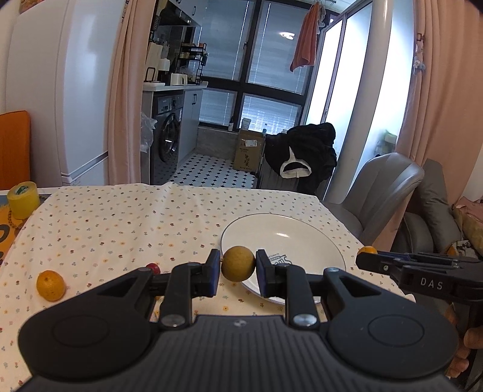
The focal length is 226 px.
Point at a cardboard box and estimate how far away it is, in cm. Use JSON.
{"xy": [248, 151], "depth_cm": 253.4}
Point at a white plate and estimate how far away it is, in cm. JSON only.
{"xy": [317, 238], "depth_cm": 39.8}
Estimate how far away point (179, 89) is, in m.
1.774
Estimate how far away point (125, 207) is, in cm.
42.1
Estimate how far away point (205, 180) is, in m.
2.237
